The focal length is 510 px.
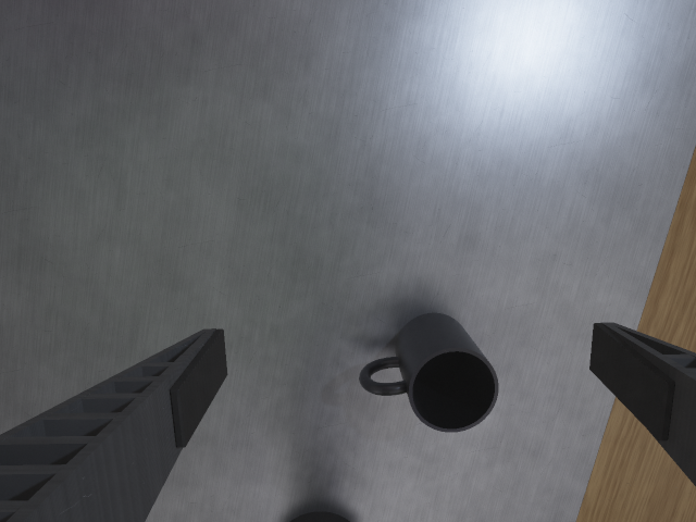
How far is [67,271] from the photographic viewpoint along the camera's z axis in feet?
1.516

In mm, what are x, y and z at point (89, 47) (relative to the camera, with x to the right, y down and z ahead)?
(-210, -174, 426)

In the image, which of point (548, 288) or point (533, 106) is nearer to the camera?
point (533, 106)

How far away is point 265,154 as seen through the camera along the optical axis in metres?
0.446

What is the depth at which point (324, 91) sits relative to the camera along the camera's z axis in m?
0.437

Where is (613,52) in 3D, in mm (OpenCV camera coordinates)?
(228, -179, 436)

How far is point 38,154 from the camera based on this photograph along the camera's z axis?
0.442m

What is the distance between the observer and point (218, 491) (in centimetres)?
50.8

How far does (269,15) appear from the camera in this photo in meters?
0.425

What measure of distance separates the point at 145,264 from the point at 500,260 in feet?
1.051

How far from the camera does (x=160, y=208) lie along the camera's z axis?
1.487 ft

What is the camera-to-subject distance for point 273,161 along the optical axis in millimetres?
447

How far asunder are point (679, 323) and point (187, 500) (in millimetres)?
1350

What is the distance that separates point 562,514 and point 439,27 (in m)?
0.488

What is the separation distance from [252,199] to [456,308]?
210mm

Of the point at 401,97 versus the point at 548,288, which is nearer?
the point at 401,97
